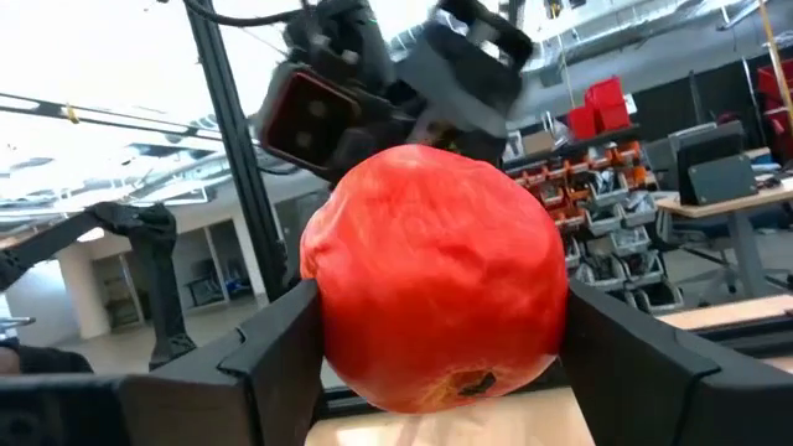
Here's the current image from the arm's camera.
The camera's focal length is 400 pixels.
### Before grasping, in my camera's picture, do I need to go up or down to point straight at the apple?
Up.

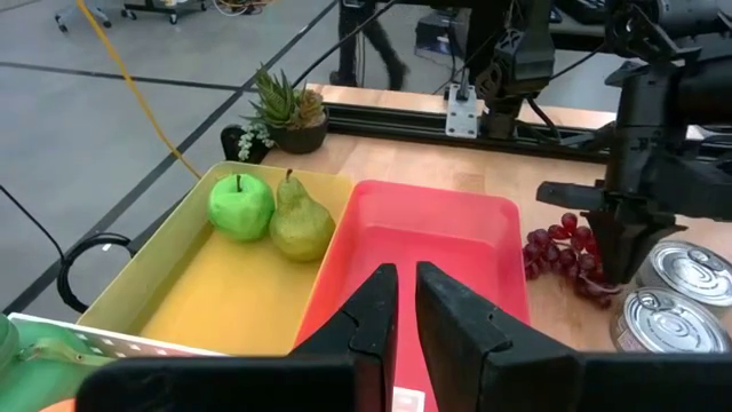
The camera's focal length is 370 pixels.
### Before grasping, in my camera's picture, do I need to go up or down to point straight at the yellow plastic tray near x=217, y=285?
Down.

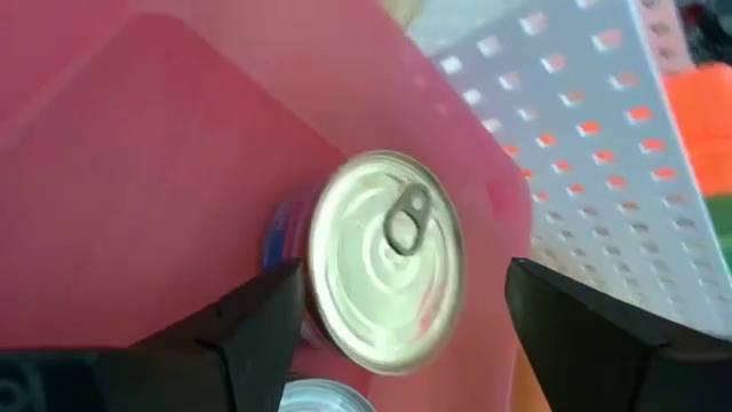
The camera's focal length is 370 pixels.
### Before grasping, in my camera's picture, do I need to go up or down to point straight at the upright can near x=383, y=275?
Down.

